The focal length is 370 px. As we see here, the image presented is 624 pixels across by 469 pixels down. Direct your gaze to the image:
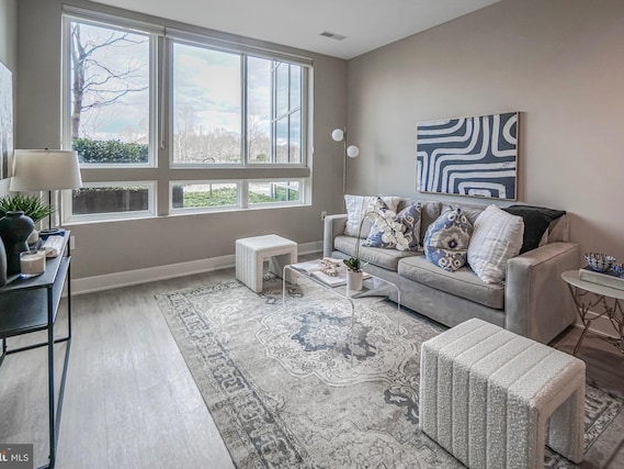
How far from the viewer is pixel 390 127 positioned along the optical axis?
4585 mm

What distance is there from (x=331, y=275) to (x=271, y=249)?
102cm

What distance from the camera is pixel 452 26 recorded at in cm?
378

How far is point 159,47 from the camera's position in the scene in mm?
3865

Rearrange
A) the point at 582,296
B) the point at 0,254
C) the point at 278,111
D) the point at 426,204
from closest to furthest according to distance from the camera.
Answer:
the point at 0,254
the point at 582,296
the point at 426,204
the point at 278,111

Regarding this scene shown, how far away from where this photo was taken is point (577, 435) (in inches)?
63.7

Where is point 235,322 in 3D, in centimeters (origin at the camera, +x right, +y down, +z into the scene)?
(-62, 71, 300)

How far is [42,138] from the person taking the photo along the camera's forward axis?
10.9 ft

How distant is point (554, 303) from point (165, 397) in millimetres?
2630

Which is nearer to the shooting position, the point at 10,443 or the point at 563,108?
the point at 10,443

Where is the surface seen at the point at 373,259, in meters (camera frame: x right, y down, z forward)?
(0.58, 0.24, 3.55)

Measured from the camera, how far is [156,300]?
3448 mm

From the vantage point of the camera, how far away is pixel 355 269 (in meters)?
2.66

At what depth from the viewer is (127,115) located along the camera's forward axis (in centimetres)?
384

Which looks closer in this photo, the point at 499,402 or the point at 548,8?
the point at 499,402

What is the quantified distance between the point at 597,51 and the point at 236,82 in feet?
11.5

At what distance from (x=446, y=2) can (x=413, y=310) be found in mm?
2761

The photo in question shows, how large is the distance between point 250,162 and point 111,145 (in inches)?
61.9

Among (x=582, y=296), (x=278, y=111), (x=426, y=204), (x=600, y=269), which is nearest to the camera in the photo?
(x=600, y=269)

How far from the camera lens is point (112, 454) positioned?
1.64m

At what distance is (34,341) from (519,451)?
3020mm

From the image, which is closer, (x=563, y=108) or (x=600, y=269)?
(x=600, y=269)

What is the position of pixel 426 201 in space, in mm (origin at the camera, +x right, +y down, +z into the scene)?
(1176, -339, 3874)
